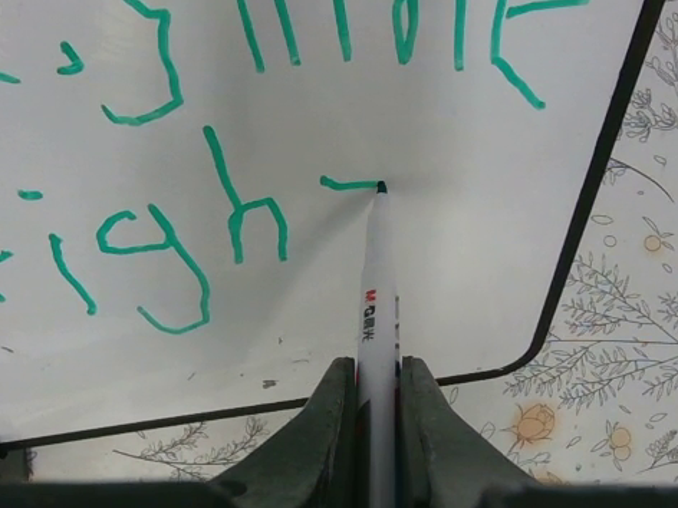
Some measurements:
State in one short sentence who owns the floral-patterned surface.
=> I can't tell who owns it from the photo.
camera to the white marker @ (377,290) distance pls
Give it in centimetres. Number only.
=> 15.4
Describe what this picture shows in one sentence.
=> A dark gripper holds a white marker and is drawing a green line on a black-edged whiteboard that already has green writing on it, with a floral-patterned surface behind.
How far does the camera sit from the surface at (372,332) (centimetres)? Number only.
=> 14.2
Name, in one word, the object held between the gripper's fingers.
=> Marker
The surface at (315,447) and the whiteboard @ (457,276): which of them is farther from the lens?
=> whiteboard @ (457,276)
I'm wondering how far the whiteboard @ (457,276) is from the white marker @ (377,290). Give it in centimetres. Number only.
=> 7.3
